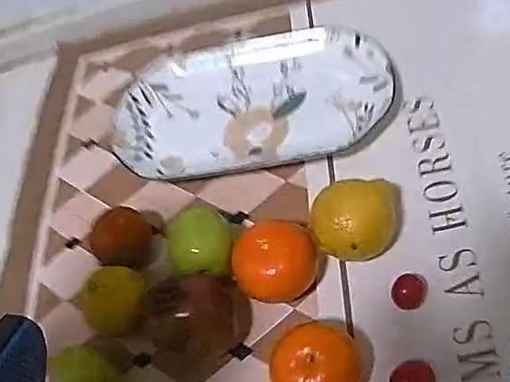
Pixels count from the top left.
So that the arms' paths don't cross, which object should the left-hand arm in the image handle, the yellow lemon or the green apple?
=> The green apple.
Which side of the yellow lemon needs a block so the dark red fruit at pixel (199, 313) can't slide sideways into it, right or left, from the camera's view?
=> Left.
